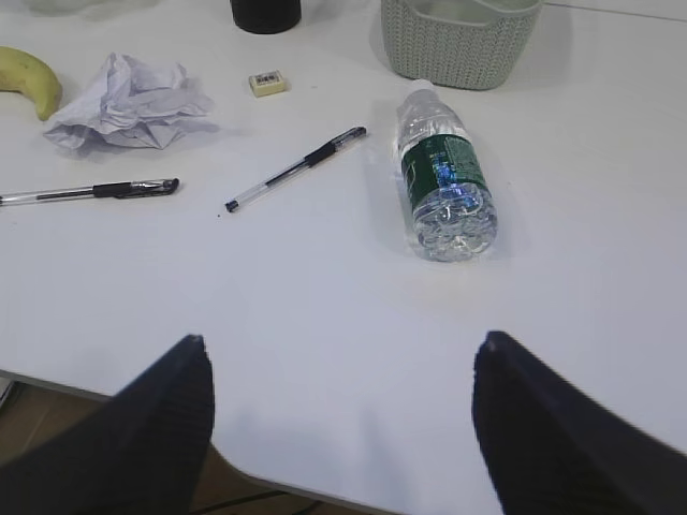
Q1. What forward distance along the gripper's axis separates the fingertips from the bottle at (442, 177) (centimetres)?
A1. 25.4 centimetres.

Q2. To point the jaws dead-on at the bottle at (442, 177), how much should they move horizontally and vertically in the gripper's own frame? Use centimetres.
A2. 7.6 centimetres to the right, 4.2 centimetres down.

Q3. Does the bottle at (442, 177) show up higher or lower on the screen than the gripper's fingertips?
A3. Higher.

